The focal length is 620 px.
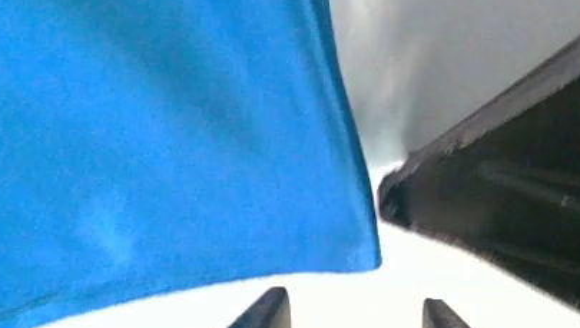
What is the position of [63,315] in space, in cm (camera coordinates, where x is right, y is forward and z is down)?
(-7.1, 19.8, 4.8)

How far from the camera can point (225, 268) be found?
192mm

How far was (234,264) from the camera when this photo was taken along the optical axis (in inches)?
7.52

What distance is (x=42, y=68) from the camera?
0.17m

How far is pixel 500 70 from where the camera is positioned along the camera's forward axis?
171mm

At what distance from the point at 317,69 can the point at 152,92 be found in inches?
1.73

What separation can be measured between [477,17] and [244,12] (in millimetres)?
62

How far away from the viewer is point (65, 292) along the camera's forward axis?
19.4cm

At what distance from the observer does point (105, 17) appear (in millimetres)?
164

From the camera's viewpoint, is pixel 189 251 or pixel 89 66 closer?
pixel 89 66

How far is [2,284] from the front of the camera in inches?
7.58

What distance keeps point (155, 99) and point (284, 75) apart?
3.5cm

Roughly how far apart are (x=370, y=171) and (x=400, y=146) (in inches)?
0.45

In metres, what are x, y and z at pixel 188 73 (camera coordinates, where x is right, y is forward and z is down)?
(-0.026, 0.169, -0.023)

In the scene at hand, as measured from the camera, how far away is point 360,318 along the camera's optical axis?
0.660 ft

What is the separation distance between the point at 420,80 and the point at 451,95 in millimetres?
10

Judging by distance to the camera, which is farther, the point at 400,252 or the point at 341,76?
the point at 400,252

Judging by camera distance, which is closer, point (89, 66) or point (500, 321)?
point (89, 66)

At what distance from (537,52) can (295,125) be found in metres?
0.07

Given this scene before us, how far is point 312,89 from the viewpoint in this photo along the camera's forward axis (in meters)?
0.17

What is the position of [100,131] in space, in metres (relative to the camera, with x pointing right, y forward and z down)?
(-0.051, 0.175, -0.008)
